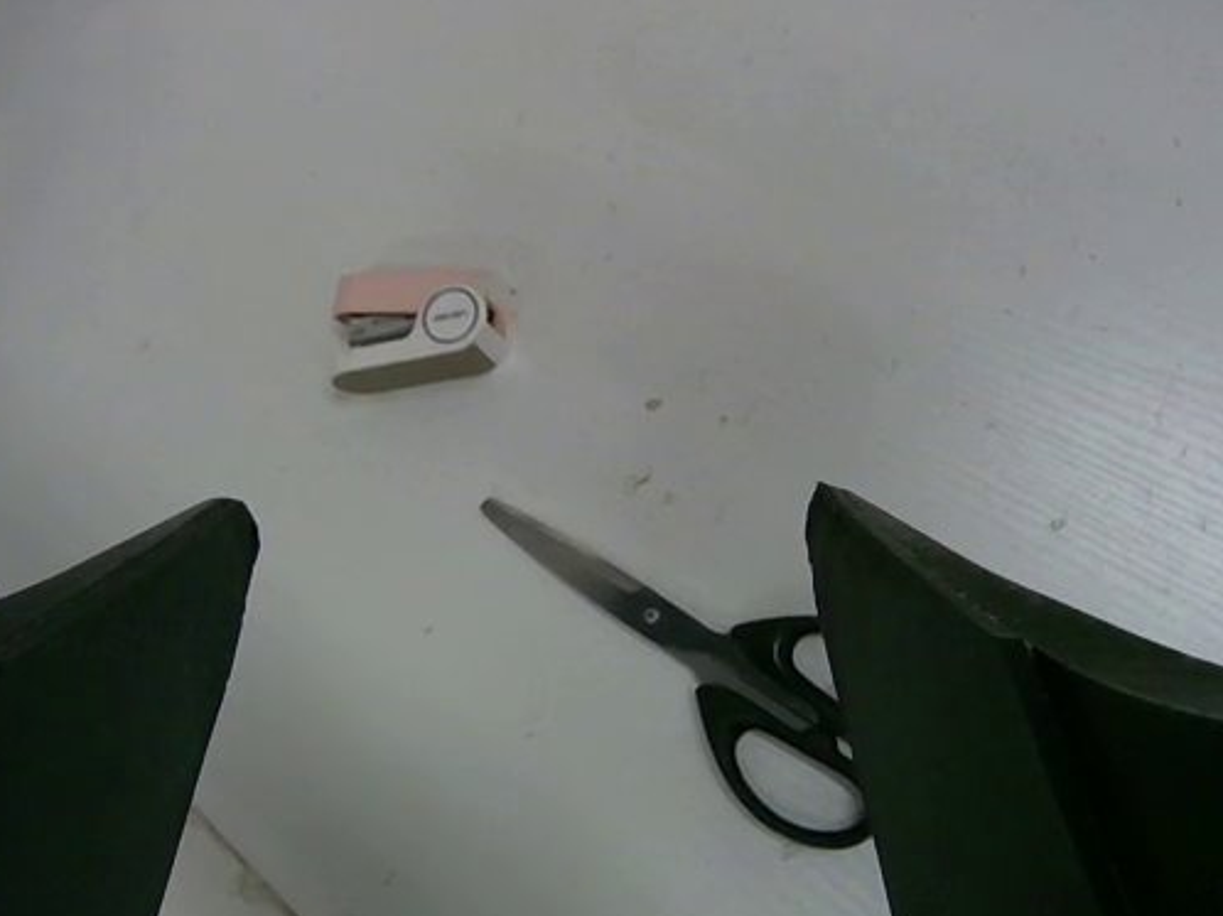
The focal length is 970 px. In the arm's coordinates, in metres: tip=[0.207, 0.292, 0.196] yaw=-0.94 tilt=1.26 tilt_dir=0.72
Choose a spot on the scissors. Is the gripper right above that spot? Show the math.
Scissors: pixel (693, 654)
Going straight down, the gripper lands at: (708, 643)
Offset right in the image ≈ -0.005 m
Offset up in the image ≈ -0.003 m
Image right, in the arm's axes = (cos(yaw), sin(yaw)) = (cos(-0.94), sin(-0.94)) = (0.590, -0.808)
Image up, in the arm's axes = (-sin(yaw), cos(yaw)) = (0.808, 0.590)
Move = offset right · image right + offset up · image up = -0.005 · (0.590, -0.808) + (-0.003) · (0.808, 0.590) = (-0.005, 0.002) m
New position = tip + move = (0.207, 0.292) + (-0.005, 0.002) = (0.202, 0.294) m
Distance to move = √((-0.005)² + 0.002²) = 0.005 m
Lined up (within 0.02 m)? 0.005 < 0.02, so yes
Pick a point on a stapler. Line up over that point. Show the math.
Stapler: pixel (416, 330)
Going straight down, the gripper lands at: (708, 643)
Offset right in the image ≈ -0.090 m
Offset up in the image ≈ 0.108 m
Image right, in the arm's axes = (cos(yaw), sin(yaw)) = (cos(-0.94), sin(-0.94)) = (0.590, -0.808)
Image up, in the arm's axes = (-sin(yaw), cos(yaw)) = (0.808, 0.590)
Move = offset right · image right + offset up · image up = -0.090 · (0.590, -0.808) + 0.108 · (0.808, 0.590) = (0.034, 0.136) m
New position = tip + move = (0.207, 0.292) + (0.034, 0.136) = (0.241, 0.428) m
Distance to move = √(0.034² + 0.136²) = 0.140 m
Already lined up (within 0.02 m)? 0.140 ≥ 0.02, so no
